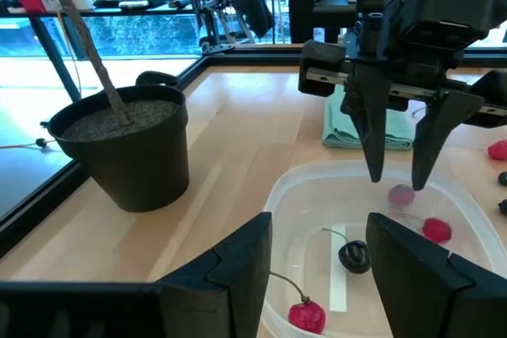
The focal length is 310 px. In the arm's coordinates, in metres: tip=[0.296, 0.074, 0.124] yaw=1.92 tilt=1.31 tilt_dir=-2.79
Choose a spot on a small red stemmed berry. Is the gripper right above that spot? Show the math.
Small red stemmed berry: pixel (306, 315)
Going straight down, the gripper lands: below the image
Error right in the image ≈ -0.005 m
Error up in the image ≈ 0.030 m
Image right, in the arm's axes = (cos(yaw), sin(yaw)) = (cos(1.92), sin(1.92)) = (-0.342, 0.940)
Image up, in the arm's axes = (-sin(yaw), cos(yaw)) = (-0.940, -0.342)
Move = error right × image right + error up × image up = -0.005 × (-0.342, 0.940) + 0.030 × (-0.940, -0.342) = (-0.026, -0.015) m
Goal = tip + move = (0.296, 0.074) + (-0.026, -0.015) = (0.270, 0.059) m
Length of the move = √((-0.026)² + (-0.015)²) = 0.030 m
Lined up (within 0.02 m)? 0.030 ≥ 0.02, so no
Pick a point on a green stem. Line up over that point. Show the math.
Green stem: pixel (304, 297)
Going straight down, the gripper lands: below the image
Error right in the image ≈ -0.006 m
Error up in the image ≈ 0.048 m
Image right, in the arm's axes = (cos(yaw), sin(yaw)) = (cos(1.92), sin(1.92)) = (-0.342, 0.940)
Image up, in the arm's axes = (-sin(yaw), cos(yaw)) = (-0.940, -0.342)
Move = error right × image right + error up × image up = -0.006 × (-0.342, 0.940) + 0.048 × (-0.940, -0.342) = (-0.043, -0.022) m
Goal = tip + move = (0.296, 0.074) + (-0.043, -0.022) = (0.253, 0.052) m
Length of the move = √((-0.043)² + (-0.022)²) = 0.048 m
Lined up already (within 0.02 m)? 0.048 ≥ 0.02, so no
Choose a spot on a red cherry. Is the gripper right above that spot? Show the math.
Red cherry: pixel (436, 228)
Going straight down, the gripper lands: below the image
Error right in the image ≈ 0.105 m
Error up in the image ≈ 0.102 m
Image right, in the arm's axes = (cos(yaw), sin(yaw)) = (cos(1.92), sin(1.92)) = (-0.342, 0.940)
Image up, in the arm's axes = (-sin(yaw), cos(yaw)) = (-0.940, -0.342)
Move = error right × image right + error up × image up = 0.105 × (-0.342, 0.940) + 0.102 × (-0.940, -0.342) = (-0.132, 0.064) m
Goal = tip + move = (0.296, 0.074) + (-0.132, 0.064) = (0.164, 0.138) m
Length of the move = √((-0.132)² + 0.064²) = 0.147 m
Lined up (within 0.02 m)? 0.147 ≥ 0.02, so no
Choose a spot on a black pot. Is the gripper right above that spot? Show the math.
Black pot: pixel (135, 162)
Going straight down, the gripper lands: below the image
Error right in the image ≈ -0.150 m
Error up in the image ≈ 0.144 m
Image right, in the arm's axes = (cos(yaw), sin(yaw)) = (cos(1.92), sin(1.92)) = (-0.342, 0.940)
Image up, in the arm's axes = (-sin(yaw), cos(yaw)) = (-0.940, -0.342)
Move = error right × image right + error up × image up = -0.150 × (-0.342, 0.940) + 0.144 × (-0.940, -0.342) = (-0.084, -0.190) m
Goal = tip + move = (0.296, 0.074) + (-0.084, -0.190) = (0.212, -0.116) m
Length of the move = √((-0.084)² + (-0.190)²) = 0.208 m
Lined up (within 0.02 m)? 0.208 ≥ 0.02, so no
